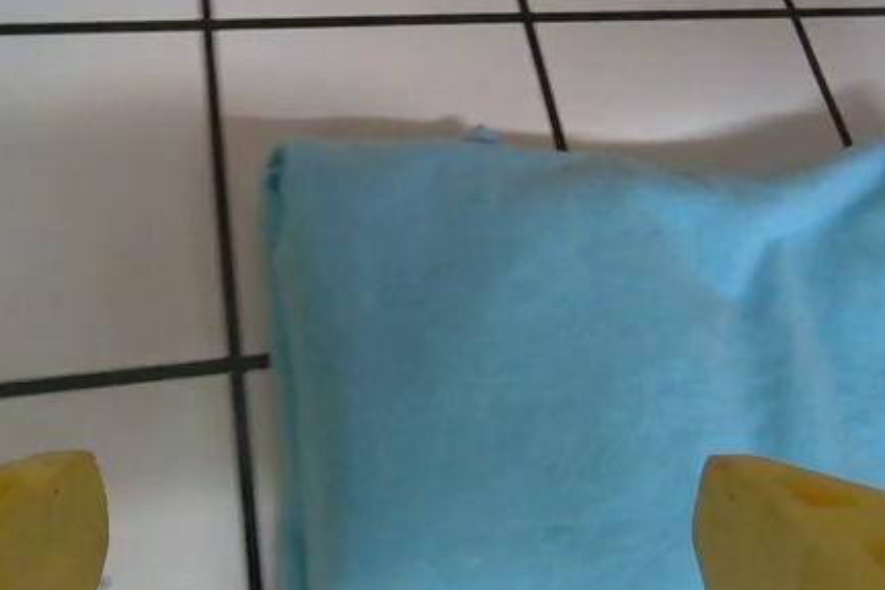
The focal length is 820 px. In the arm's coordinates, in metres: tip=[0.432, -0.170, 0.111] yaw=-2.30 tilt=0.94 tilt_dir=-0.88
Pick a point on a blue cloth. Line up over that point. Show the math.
Blue cloth: pixel (522, 338)
Going straight down, the gripper lands at: (317, 541)
Error right in the image ≈ 0.045 m
Error up in the image ≈ 0.043 m
Image right, in the arm's axes = (cos(yaw), sin(yaw)) = (cos(-2.30), sin(-2.30)) = (-0.666, -0.746)
Image up, in the arm's axes = (-sin(yaw), cos(yaw)) = (0.746, -0.666)
Move = error right * image right + error up * image up = 0.045 * (-0.666, -0.746) + 0.043 * (0.746, -0.666) = (0.002, -0.062) m
New position = tip + move = (0.432, -0.170) + (0.002, -0.062) = (0.434, -0.232) m
Length of the move = sqrt(0.002^2 + (-0.062)^2) = 0.062 m
Lined up to begin with (within 0.02 m)? 0.062 >= 0.02, so no
